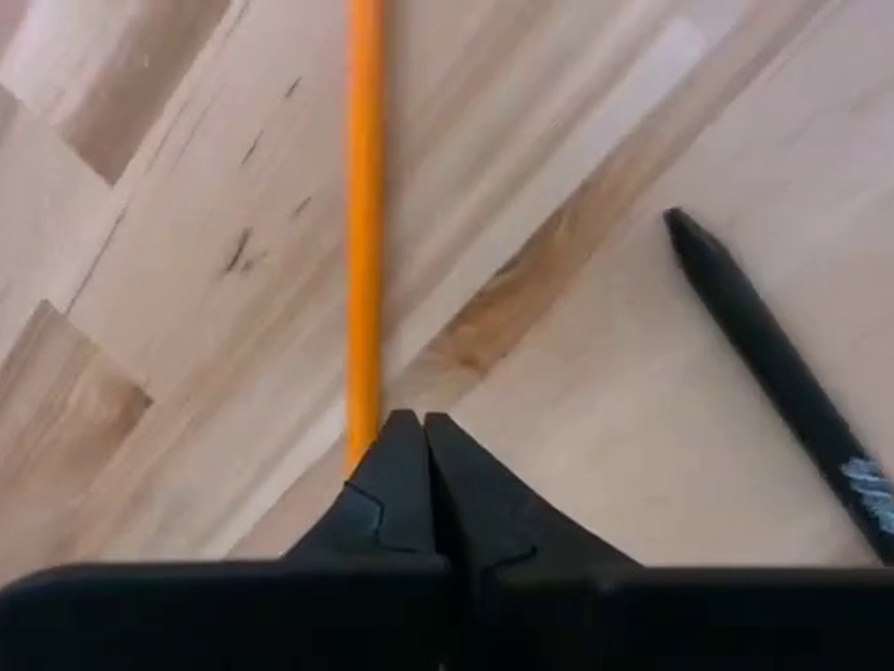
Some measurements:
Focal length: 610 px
The depth at the orange pencil @ [365, 77] is 132mm.
The tool-frame vertical offset from the gripper line to the black pen @ [863, 487] comes out to 16mm down.
For the TCP to aim directly at the orange pencil @ [365, 77], the required in-plane correction is 13mm left and 65mm up.
The axial distance from the jaws to the black pen @ [863, 487] is 11mm.
Relative to my fingers, the black pen @ [863, 487] is on my right.
